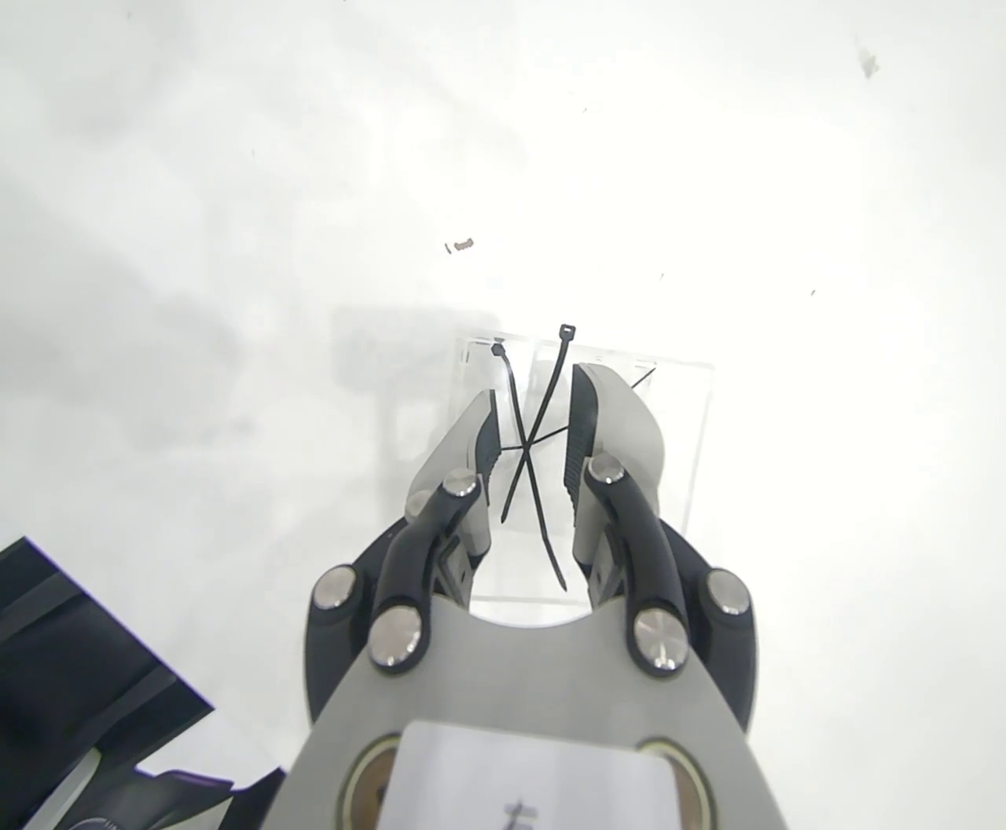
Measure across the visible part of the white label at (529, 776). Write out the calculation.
Physical size ≈ 3.6 cm
Edge pixels: (391, 776), (676, 776)
Apparent size = 676 − 391 = 285 px
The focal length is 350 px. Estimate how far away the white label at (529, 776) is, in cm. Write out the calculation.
Depth = focal length × physical size ÷ apparent size = 350 × 3.6 ÷ 285 = 4.4 cm
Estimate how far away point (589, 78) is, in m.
0.148
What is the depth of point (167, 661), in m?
0.157
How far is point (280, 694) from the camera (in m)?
0.164
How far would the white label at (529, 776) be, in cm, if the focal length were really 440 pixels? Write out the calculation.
Depth = focal length × physical size ÷ apparent size = 440 × 3.6 ÷ 285 = 5.6 cm
